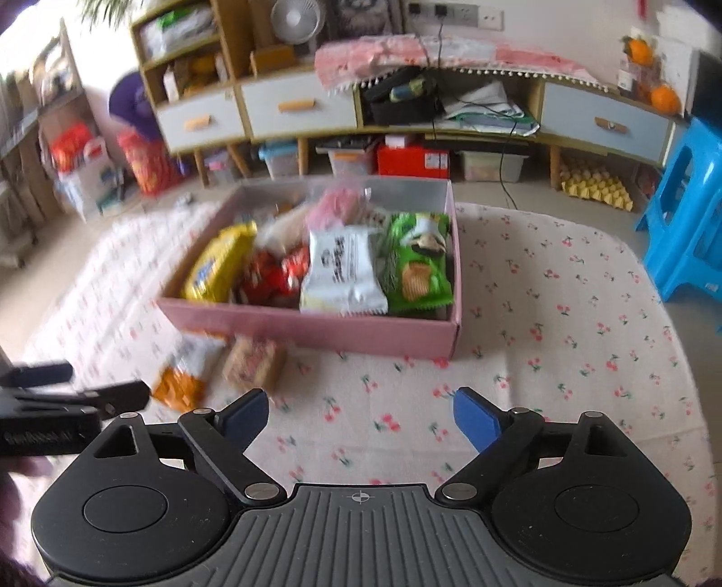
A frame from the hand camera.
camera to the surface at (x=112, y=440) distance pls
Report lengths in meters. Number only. 0.065
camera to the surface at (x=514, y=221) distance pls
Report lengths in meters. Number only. 0.351
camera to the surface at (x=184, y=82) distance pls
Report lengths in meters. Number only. 0.895
